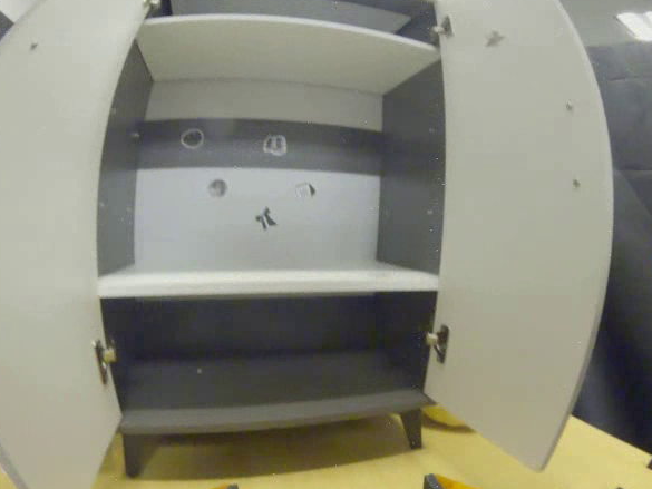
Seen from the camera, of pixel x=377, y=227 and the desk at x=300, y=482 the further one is pixel x=377, y=227.
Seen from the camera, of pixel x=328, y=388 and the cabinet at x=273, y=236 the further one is the cabinet at x=273, y=236.
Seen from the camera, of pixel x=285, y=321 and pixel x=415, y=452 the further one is pixel x=285, y=321.
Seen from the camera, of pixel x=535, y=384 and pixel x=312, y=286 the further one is pixel x=312, y=286.
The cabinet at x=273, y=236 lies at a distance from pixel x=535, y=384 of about 55.3 cm.
